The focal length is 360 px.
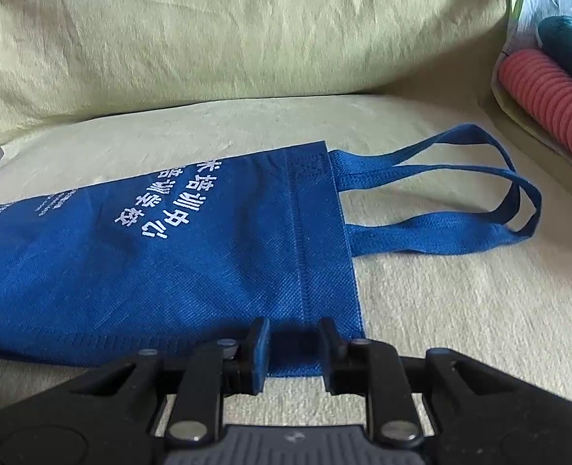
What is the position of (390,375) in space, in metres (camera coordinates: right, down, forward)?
(0.024, 0.033, 0.075)

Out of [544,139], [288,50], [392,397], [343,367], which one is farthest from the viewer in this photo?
[288,50]

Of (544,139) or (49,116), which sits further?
(49,116)

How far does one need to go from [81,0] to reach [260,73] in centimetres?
36.8

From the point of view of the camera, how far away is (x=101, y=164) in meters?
0.433

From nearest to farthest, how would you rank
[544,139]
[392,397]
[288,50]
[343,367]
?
[392,397] < [343,367] < [544,139] < [288,50]

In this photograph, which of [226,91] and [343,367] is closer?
[343,367]

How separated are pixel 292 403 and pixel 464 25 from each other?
61.4cm

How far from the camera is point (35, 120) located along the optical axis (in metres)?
0.615

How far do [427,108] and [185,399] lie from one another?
55.5cm

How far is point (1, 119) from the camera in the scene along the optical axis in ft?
1.971

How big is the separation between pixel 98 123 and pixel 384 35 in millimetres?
531

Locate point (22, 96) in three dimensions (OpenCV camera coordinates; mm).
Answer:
(-568, -293, 574)

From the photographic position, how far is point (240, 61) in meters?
0.542

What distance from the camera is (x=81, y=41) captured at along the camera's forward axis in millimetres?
512

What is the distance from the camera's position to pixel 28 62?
20.87 inches

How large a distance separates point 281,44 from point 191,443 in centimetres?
58.2

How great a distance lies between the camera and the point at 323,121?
46.3 centimetres

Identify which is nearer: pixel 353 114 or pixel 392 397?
pixel 392 397

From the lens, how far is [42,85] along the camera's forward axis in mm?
564

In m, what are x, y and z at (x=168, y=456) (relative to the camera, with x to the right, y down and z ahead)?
(-0.019, 0.036, 0.048)

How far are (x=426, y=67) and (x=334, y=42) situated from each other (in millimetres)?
164

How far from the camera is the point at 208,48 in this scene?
52.9cm
